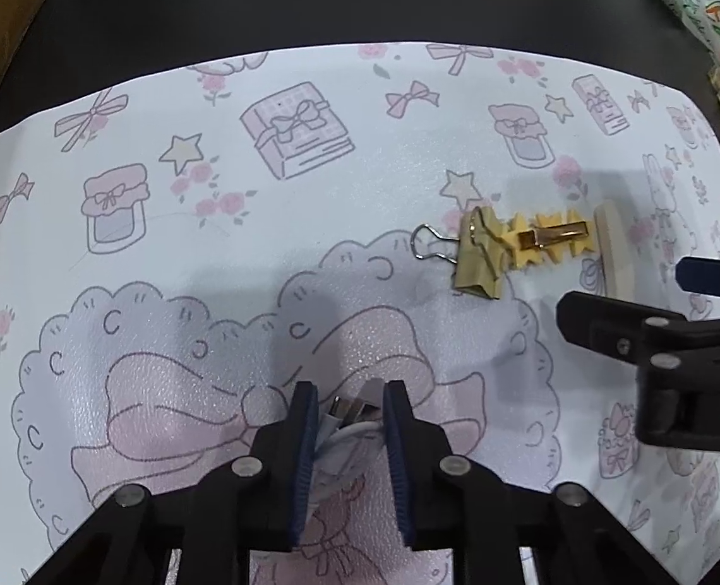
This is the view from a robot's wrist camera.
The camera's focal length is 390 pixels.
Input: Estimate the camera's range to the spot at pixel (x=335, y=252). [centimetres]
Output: Seen from the camera, the spot at pixel (x=335, y=252) lies at a depth of 14.2cm.
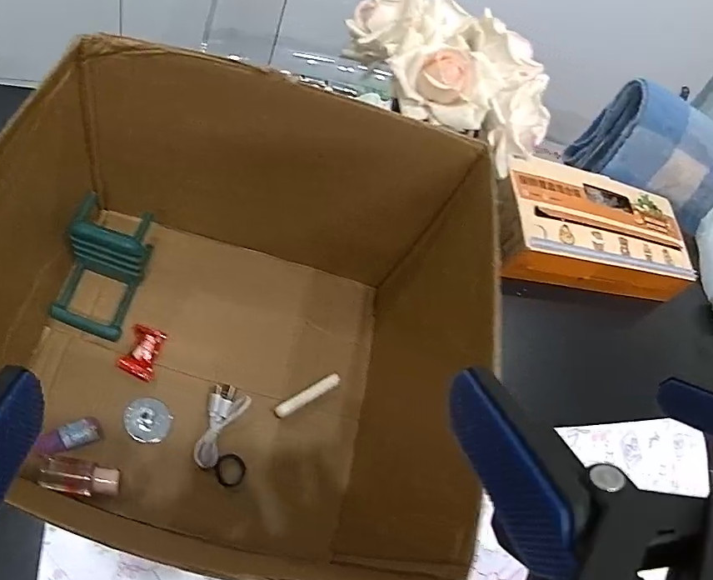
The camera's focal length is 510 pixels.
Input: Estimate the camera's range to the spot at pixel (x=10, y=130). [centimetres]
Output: Seen from the camera, the spot at pixel (x=10, y=130) lies at a depth of 22.5cm.
